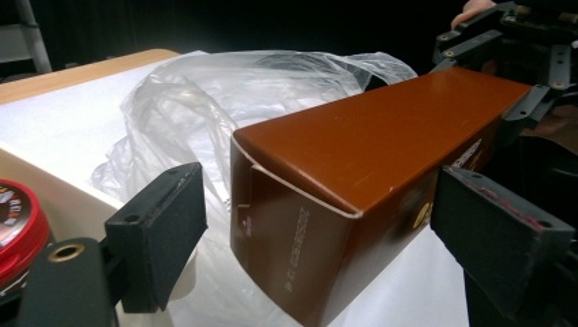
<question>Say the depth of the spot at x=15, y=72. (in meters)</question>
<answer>1.384 m or so.</answer>
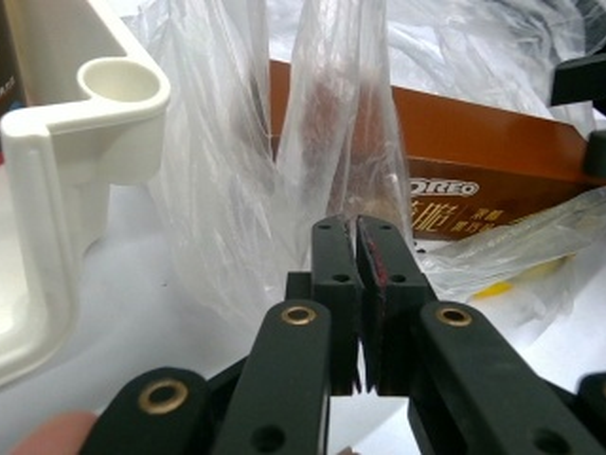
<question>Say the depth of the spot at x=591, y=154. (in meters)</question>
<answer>0.178 m or so.</answer>
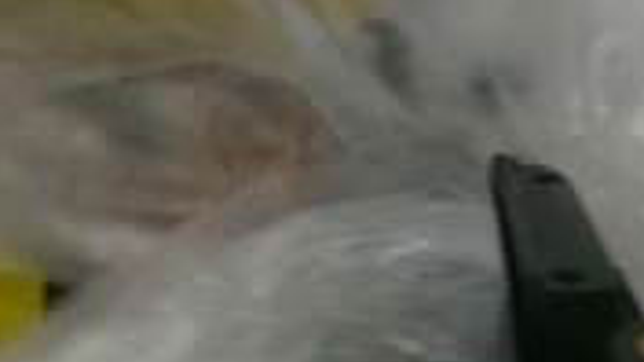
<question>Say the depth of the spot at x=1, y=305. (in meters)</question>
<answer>0.147 m or so.</answer>
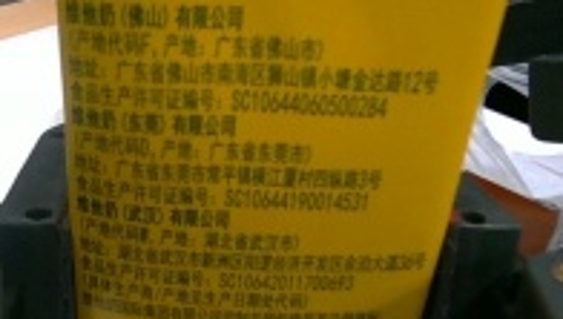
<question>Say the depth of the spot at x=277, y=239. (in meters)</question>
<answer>0.073 m or so.</answer>
